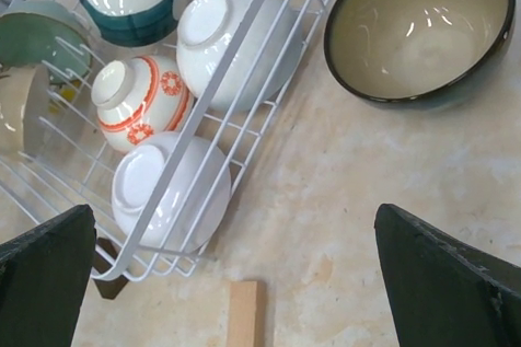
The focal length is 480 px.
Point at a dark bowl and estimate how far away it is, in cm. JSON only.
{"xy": [423, 11], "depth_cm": 35.1}
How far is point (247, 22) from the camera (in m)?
0.331
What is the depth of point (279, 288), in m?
0.366
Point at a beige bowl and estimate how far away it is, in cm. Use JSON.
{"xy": [10, 95], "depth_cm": 49.0}
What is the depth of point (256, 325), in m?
0.352
